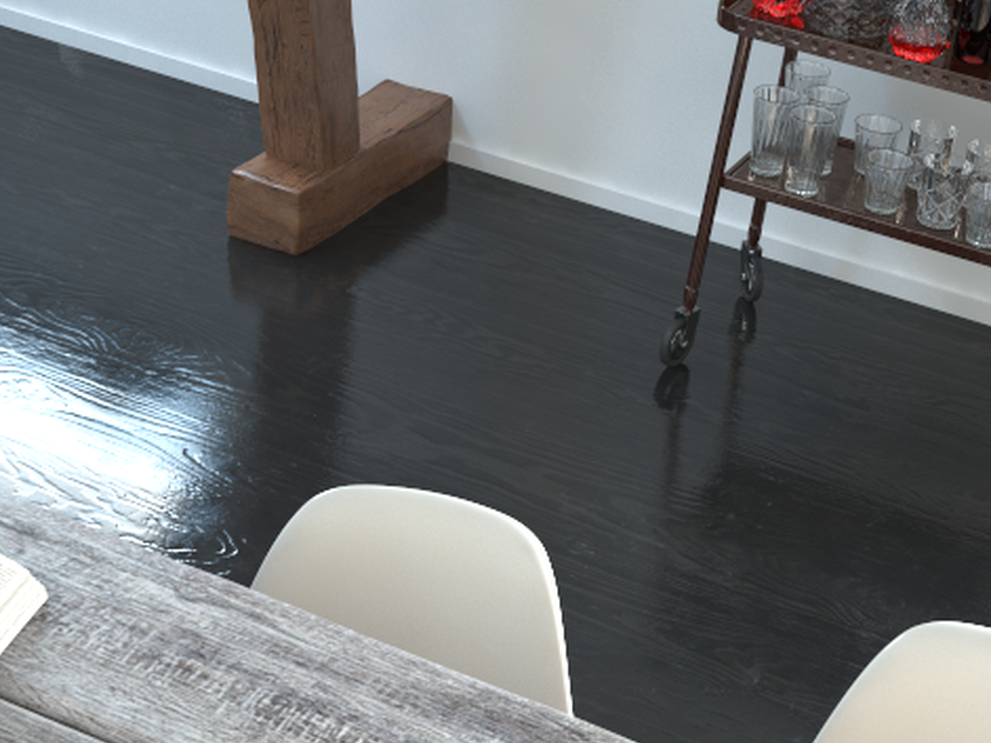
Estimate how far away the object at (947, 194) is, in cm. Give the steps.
Edges: (943, 159), (943, 231)
Actual size ≈ 13.2 cm
Apparent size = 231 - 159 = 72 px
Focal length ≈ 1870 px
Distance = focal length · actual size / apparent size = 1870 · 13.2 / 72 = 342.8 cm
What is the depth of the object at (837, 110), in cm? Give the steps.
Edges: (809, 87), (829, 175)
Actual size ≈ 17.1 cm
Apparent size = √((829 - 809)² + (175 - 87)²) = 90 px
Distance = focal length · actual size / apparent size = 1870 · 17.1 / 90 = 355.3 cm
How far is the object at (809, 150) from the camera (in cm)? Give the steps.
Edges: (815, 104), (802, 197)
Actual size ≈ 17.3 cm
Apparent size = √((815 - 802)² + (197 - 104)²) = 94 px
Distance = focal length · actual size / apparent size = 1870 · 17.3 / 94 = 344.2 cm
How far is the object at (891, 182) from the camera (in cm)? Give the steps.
Edges: (888, 148), (888, 216)
Actual size ≈ 12.5 cm
Apparent size = 216 - 148 = 68 px
Distance = focal length · actual size / apparent size = 1870 · 12.5 / 68 = 343.8 cm
